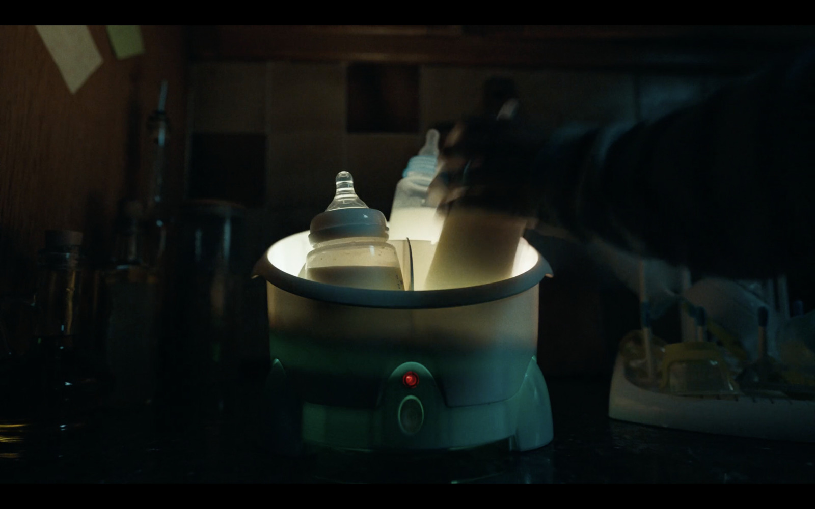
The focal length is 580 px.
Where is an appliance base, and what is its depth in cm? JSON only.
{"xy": [407, 418], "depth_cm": 40.2}
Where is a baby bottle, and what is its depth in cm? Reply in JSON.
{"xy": [352, 244], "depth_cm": 44.0}
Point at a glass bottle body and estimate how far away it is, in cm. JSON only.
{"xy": [355, 264], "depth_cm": 42.9}
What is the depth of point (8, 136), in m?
0.506
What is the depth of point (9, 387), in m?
0.470
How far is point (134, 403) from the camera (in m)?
0.617
